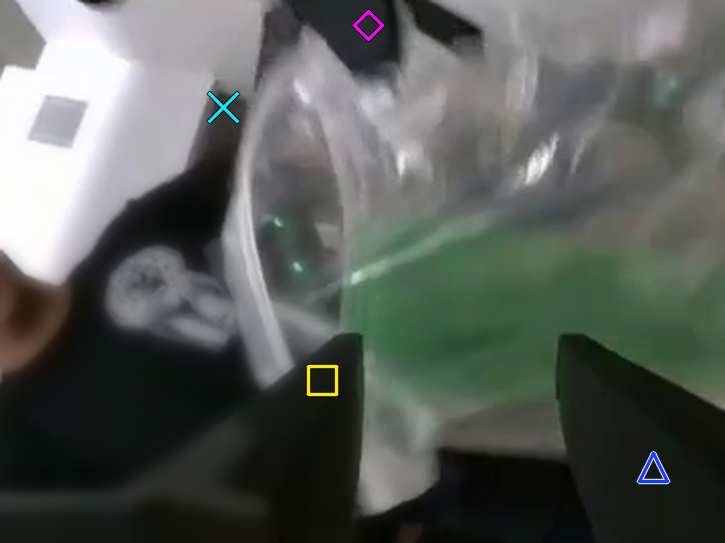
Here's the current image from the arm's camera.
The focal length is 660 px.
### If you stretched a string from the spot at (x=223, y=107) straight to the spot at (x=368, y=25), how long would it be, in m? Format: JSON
{"value_m": 3.8}

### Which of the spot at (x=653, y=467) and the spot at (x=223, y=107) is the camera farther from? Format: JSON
{"value": "spot at (x=223, y=107)"}

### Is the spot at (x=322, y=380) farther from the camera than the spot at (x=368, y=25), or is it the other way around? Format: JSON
{"value": "spot at (x=368, y=25)"}

